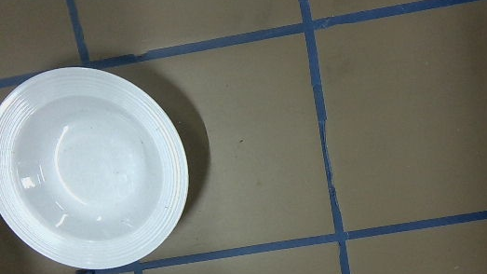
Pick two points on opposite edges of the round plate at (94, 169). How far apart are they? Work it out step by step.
Real size ≈ 22.1 cm
Opposite edges: (94, 70), (94, 268)
Size in the image = 268 - 70 = 198 px
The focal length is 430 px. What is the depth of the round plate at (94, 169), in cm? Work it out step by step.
Distance from the camera = focal length · real size / size in the image = 430 · 22.1 / 198 = 48.0 cm
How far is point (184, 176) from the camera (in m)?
0.457
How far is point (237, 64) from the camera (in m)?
0.467
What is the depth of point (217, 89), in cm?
47.2
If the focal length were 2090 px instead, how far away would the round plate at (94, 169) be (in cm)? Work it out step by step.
Distance from the camera = focal length · real size / size in the image = 2090 · 22.1 / 198 = 233.3 cm
